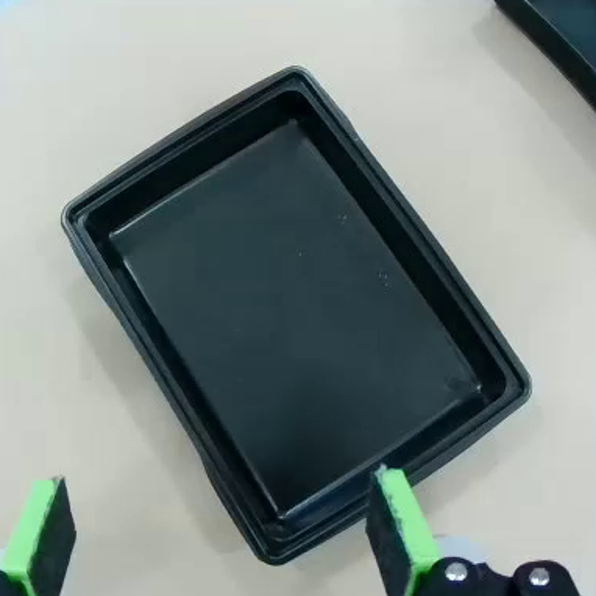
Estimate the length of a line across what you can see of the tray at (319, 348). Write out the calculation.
Physical size ≈ 13.4 cm
Edges: (164, 392), (421, 225)
Size in the image = √((421 − 164)² + (392 − 225)²) = 306 px
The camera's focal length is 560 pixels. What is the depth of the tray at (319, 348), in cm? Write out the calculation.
Distance from the camera = focal length × physical size ÷ size in the image = 560 × 13.4 ÷ 306 = 24.5 cm
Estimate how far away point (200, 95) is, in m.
0.294
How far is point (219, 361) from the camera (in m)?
0.265
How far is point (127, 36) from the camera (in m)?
0.309
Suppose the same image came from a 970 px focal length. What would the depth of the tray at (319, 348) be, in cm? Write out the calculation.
Distance from the camera = focal length × physical size ÷ size in the image = 970 × 13.4 ÷ 306 = 42.5 cm
